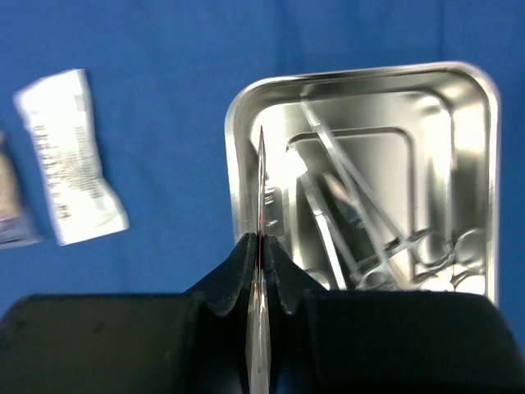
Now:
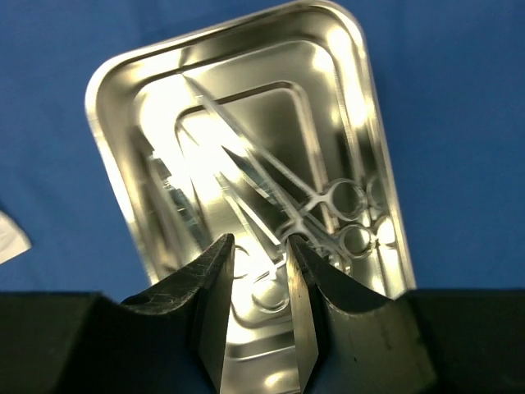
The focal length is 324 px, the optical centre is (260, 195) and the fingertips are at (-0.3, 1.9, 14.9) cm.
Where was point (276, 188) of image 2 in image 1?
[368, 225]
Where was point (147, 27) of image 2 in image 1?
[285, 54]
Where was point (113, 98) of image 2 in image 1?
[244, 113]
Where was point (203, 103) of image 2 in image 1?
[318, 132]
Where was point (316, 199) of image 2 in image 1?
[404, 244]
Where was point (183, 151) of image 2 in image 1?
[289, 171]
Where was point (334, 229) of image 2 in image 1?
[414, 276]
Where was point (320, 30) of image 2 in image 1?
[450, 89]
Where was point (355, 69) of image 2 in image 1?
[483, 133]
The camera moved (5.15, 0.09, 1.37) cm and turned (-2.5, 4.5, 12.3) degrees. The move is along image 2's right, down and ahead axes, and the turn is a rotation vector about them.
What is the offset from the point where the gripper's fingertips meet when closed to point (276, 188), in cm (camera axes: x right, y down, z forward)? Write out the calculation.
Same point in image 1: (368, 225)
Lens distortion: small
Corrected for the turn = (368, 225) rotated by (2.5, -4.5, -12.3) degrees = (343, 190)
Disparity in x = 343 − 276 = 67 px
Pixels from centre = 343 − 260 = 83 px
Depth = (focal length × move right − pixels from centre × move ahead) ÷ disparity = (324 × 5.15 − 83 × 1.37) ÷ 67 = (1668.6 − 113.71) ÷ 67 = 1554.89 ÷ 67 = 23.2 cm
Right of the camera = (x − centre x) × depth ÷ focal length = (276 − 260) × 23.2 ÷ 324 = 1.1 cm
Down from the camera = (y − centre y) × depth ÷ focal length = (188 − 195) × 23.2 ÷ 324 = -0.5 cm
From the fingertips = (right, down, depth) − fingertips = (1.1, -0.5, 23.2) − (-0.3, 1.9, 14.9) = (1.4, -2.4, 8.3) cm
Would the fingertips close on that exact spot? no
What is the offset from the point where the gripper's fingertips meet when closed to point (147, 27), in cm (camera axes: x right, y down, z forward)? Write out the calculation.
Same point in image 1: (285, 54)
Lens distortion: small
Corrected for the turn = (285, 54) rotated by (2.5, -4.5, -12.3) degrees = (227, 37)
Disparity in x = 227 − 147 = 80 px
Pixels from centre = 227 − 260 = -33 px
Depth = (focal length × move right − pixels from centre × move ahead) ÷ disparity = (324 × 5.15 − (-33) × 1.37) ÷ 80 = (1668.6 − (-45.21)) ÷ 80 = 1713.81 ÷ 80 = 21.4 cm
Right of the camera ≈ -7.6 cm
Down from the camera ≈ -11.2 cm
From the fingertips = (right, down, depth) − fingertips = (-7.6, -11.2, 21.4) − (-0.3, 1.9, 14.9) = (-7.3, -13.1, 6.5) cm
Would the fingertips close on that exact spot? no
